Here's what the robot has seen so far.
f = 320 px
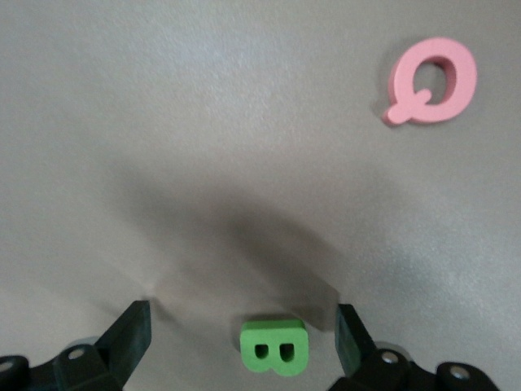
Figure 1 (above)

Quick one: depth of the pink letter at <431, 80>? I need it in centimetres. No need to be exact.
13
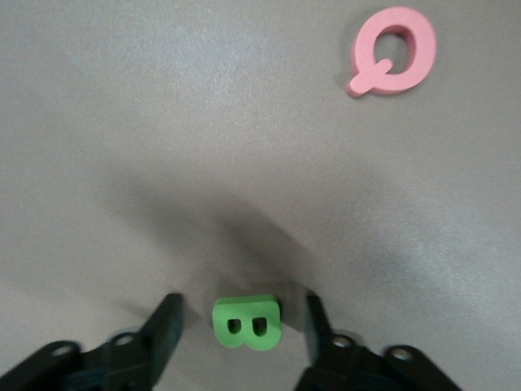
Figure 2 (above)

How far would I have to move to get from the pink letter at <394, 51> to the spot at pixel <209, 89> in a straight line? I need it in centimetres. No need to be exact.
8
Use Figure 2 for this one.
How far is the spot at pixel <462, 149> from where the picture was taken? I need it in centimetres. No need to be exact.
14
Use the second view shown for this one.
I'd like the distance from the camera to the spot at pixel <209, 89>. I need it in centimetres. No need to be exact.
14
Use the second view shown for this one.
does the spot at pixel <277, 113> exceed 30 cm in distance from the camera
No
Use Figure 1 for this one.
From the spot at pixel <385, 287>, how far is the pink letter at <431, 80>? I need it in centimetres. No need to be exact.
9
